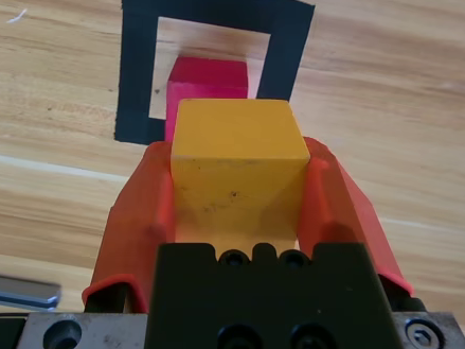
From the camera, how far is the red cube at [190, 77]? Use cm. 20.7 centimetres
